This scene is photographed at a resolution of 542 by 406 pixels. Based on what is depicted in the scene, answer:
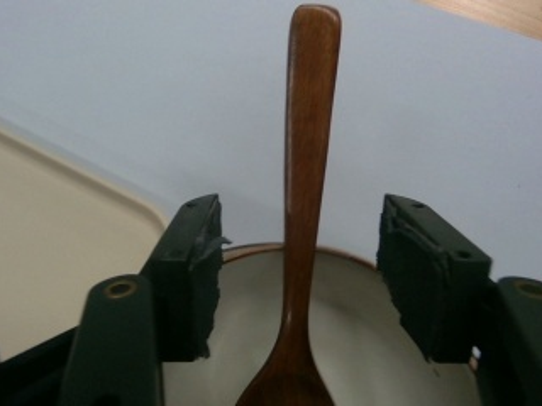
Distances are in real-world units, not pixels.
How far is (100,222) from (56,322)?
0.055m

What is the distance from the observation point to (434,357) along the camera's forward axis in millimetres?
74

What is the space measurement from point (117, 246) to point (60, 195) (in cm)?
4.9

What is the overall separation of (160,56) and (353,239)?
184 millimetres

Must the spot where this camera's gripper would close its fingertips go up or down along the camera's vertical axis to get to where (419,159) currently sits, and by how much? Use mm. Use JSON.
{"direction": "up", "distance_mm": 33}

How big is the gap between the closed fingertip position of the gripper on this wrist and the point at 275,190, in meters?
0.105

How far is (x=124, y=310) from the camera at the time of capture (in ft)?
0.205

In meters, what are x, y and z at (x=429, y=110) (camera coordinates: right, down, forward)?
(0.102, -0.060, 0.237)

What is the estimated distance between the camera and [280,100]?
0.244m

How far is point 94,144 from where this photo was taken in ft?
0.752

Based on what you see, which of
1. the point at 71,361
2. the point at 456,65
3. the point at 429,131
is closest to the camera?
the point at 71,361

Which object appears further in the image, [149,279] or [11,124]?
[11,124]

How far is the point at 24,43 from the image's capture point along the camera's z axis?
0.264 metres

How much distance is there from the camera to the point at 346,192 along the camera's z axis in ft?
0.707

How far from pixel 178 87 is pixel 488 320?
0.230 m

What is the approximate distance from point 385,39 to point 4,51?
0.273 meters

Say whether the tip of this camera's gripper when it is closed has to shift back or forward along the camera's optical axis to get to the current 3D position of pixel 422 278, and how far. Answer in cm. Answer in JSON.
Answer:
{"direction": "back", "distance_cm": 3.5}

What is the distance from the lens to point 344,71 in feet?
0.828

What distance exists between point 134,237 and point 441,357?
167mm

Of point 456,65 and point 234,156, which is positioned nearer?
point 234,156

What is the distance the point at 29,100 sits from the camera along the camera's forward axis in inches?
9.56

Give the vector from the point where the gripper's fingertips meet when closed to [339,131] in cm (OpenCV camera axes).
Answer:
(3.5, -5.2, 12.0)

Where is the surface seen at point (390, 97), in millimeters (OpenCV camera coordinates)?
(79, -70, 242)

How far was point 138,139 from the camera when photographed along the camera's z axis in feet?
0.758

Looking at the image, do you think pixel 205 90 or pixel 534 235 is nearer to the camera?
pixel 534 235

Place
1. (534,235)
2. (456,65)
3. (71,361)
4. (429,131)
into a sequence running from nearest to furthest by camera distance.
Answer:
(71,361), (534,235), (429,131), (456,65)

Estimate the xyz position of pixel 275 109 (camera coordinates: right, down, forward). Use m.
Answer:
(0.003, -0.061, 0.241)
